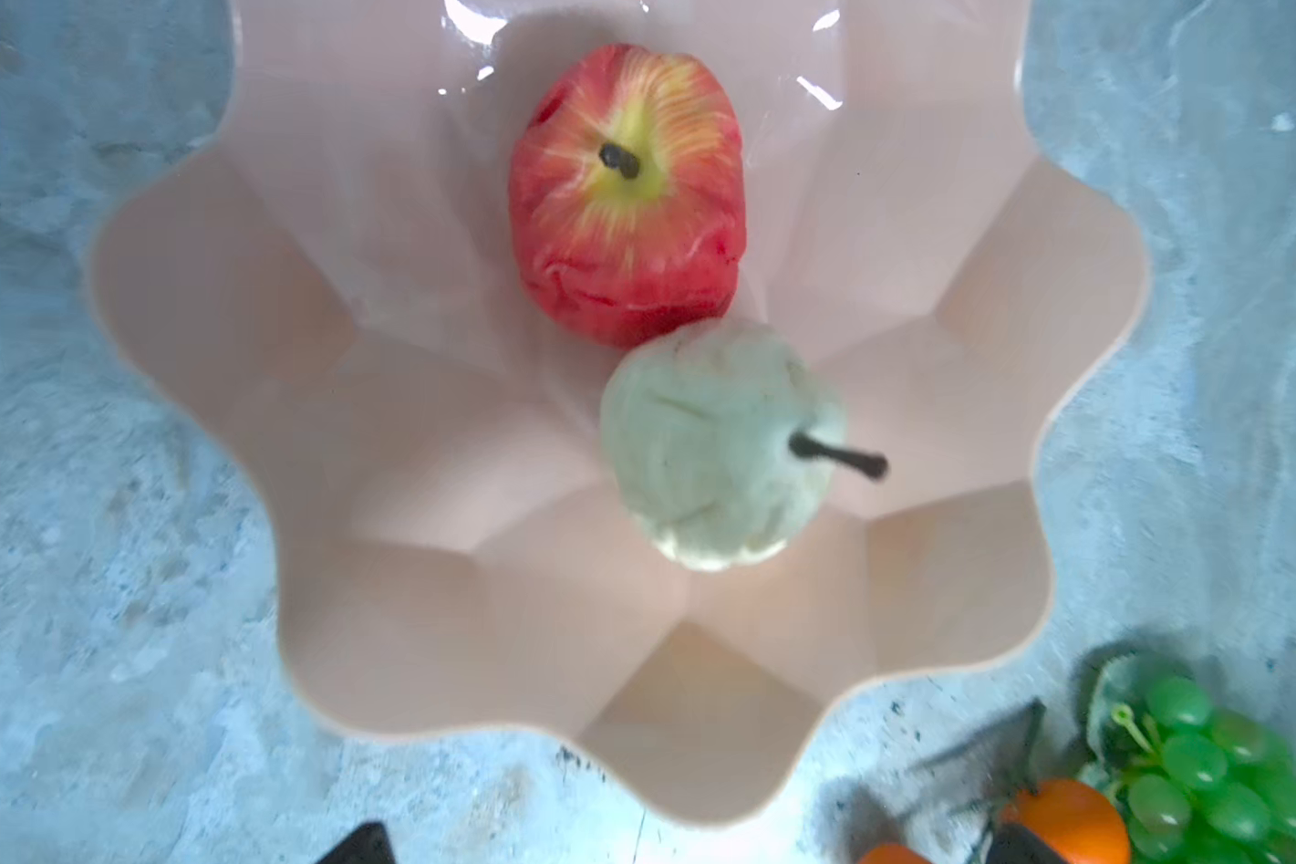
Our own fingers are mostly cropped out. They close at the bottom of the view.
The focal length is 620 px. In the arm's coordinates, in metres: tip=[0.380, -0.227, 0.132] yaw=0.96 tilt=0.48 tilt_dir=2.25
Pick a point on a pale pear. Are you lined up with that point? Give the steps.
Pale pear: at (720, 447)
Going straight down, the gripper lands at: (642, 691)
Gap right in the image ≈ 0.014 m
Gap up in the image ≈ 0.061 m
Image right, in the arm's axes = (cos(yaw), sin(yaw)) = (cos(0.96), sin(0.96)) = (0.574, 0.819)
Image up, in the arm's axes = (-sin(yaw), cos(yaw)) = (-0.819, 0.574)
Move = gap right * image right + gap up * image up = 0.014 * (0.574, 0.819) + 0.061 * (-0.819, 0.574) = (-0.042, 0.046) m
Target = tip + move = (0.380, -0.227) + (-0.042, 0.046) = (0.338, -0.181) m
Length of the move = sqrt((-0.042)^2 + 0.046^2) = 0.062 m
Lined up (within 0.02 m)? 0.062 >= 0.02, so no
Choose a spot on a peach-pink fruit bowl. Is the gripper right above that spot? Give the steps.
Peach-pink fruit bowl: at (205, 315)
Going straight down, the gripper lands at: (642, 691)
Gap right in the image ≈ -0.102 m
Gap up in the image ≈ 0.092 m
Image right, in the arm's axes = (cos(yaw), sin(yaw)) = (cos(0.96), sin(0.96)) = (0.574, 0.819)
Image up, in the arm's axes = (-sin(yaw), cos(yaw)) = (-0.819, 0.574)
Move = gap right * image right + gap up * image up = -0.102 * (0.574, 0.819) + 0.092 * (-0.819, 0.574) = (-0.134, -0.031) m
Target = tip + move = (0.380, -0.227) + (-0.134, -0.031) = (0.246, -0.258) m
Length of the move = sqrt((-0.134)^2 + (-0.031)^2) = 0.138 m
Lined up (within 0.02 m)? 0.138 >= 0.02, so no
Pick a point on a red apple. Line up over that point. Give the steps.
Red apple: at (627, 196)
Going straight down, the gripper lands at: (642, 691)
Gap right in the image ≈ -0.005 m
Gap up in the image ≈ 0.117 m
Image right, in the arm's axes = (cos(yaw), sin(yaw)) = (cos(0.96), sin(0.96)) = (0.574, 0.819)
Image up, in the arm's axes = (-sin(yaw), cos(yaw)) = (-0.819, 0.574)
Move = gap right * image right + gap up * image up = -0.005 * (0.574, 0.819) + 0.117 * (-0.819, 0.574) = (-0.099, 0.063) m
Target = tip + move = (0.380, -0.227) + (-0.099, 0.063) = (0.281, -0.164) m
Length of the move = sqrt((-0.099)^2 + 0.063^2) = 0.117 m
Lined up to begin with (within 0.02 m)? 0.117 >= 0.02, so no
